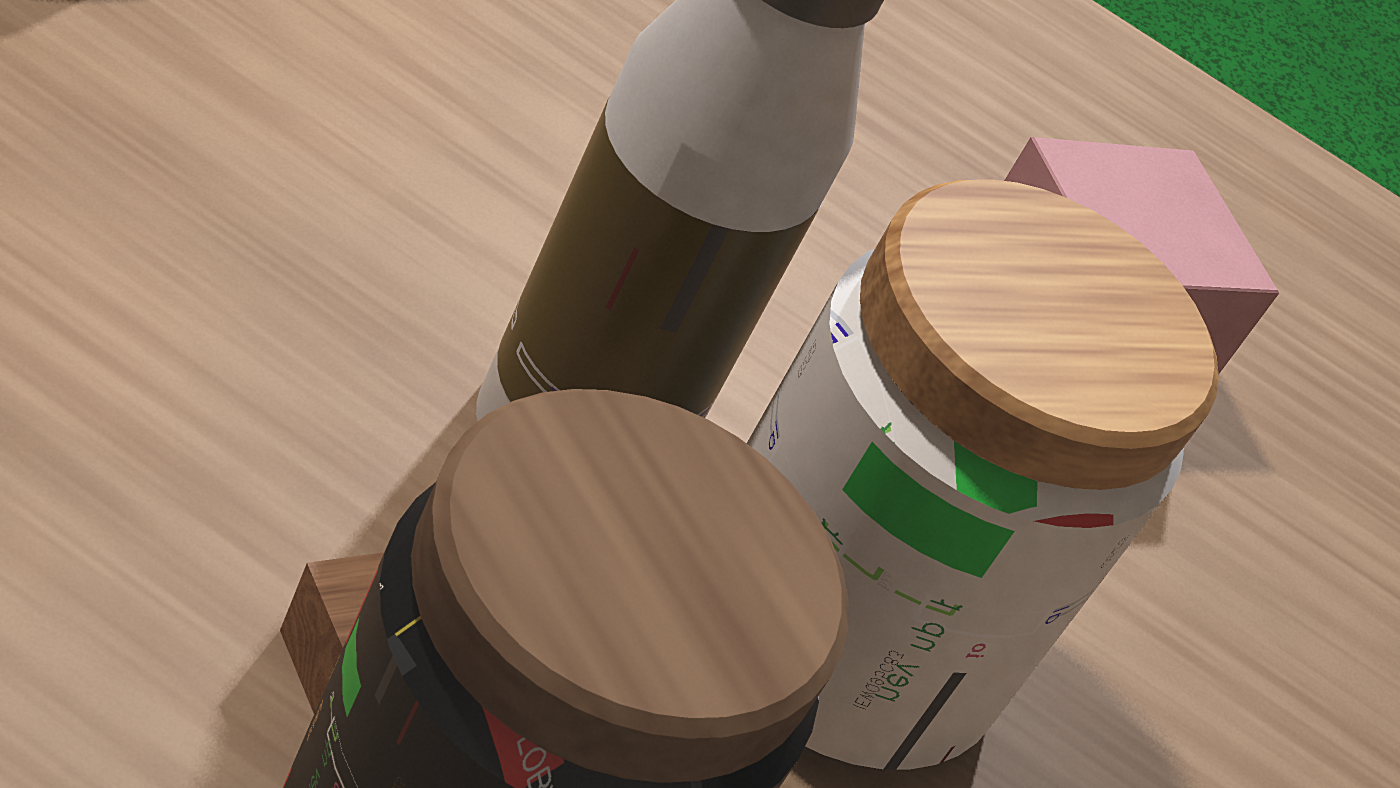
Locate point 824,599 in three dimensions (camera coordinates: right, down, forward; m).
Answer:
(0.019, 0.031, 0.354)

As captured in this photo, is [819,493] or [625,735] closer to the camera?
[625,735]

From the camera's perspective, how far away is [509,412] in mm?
357

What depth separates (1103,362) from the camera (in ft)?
1.363

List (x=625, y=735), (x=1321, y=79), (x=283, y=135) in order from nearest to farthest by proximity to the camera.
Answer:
(x=625, y=735) → (x=283, y=135) → (x=1321, y=79)

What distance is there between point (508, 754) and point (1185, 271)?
0.259 m

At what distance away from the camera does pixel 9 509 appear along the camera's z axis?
1.431 ft

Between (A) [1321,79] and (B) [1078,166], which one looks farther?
(A) [1321,79]

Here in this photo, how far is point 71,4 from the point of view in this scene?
538 mm

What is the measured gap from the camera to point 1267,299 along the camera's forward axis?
55.0 centimetres

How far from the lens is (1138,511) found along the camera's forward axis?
0.422 meters

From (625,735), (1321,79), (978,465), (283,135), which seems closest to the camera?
(625,735)

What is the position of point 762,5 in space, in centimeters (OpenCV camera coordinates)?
(1.1, -6.8, 41.4)

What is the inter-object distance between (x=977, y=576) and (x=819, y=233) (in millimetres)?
176

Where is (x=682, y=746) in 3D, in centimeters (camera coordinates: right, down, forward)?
(-0.2, 4.9, 33.0)

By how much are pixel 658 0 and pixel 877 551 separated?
24.3 centimetres

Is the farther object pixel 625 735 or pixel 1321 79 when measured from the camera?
pixel 1321 79

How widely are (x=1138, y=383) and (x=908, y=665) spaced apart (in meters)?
0.069

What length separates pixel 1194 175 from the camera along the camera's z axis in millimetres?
570

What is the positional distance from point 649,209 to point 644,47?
29 mm

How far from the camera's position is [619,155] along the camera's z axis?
437 millimetres

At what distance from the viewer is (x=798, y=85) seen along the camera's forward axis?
0.419 meters

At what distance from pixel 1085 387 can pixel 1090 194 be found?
14.8 centimetres
